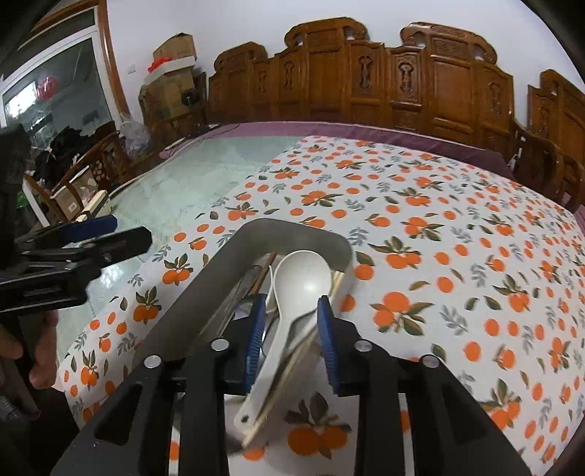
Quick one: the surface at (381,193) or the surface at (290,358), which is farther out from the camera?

the surface at (381,193)

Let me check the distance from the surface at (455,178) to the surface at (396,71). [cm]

approximately 88.3 cm

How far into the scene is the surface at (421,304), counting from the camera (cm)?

approximately 19.4 cm

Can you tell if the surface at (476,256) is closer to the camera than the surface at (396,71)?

yes

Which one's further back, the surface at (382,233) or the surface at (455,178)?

the surface at (455,178)

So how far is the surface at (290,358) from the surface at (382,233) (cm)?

approximately 19.1 cm

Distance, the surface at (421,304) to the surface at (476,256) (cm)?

approximately 12.0 cm

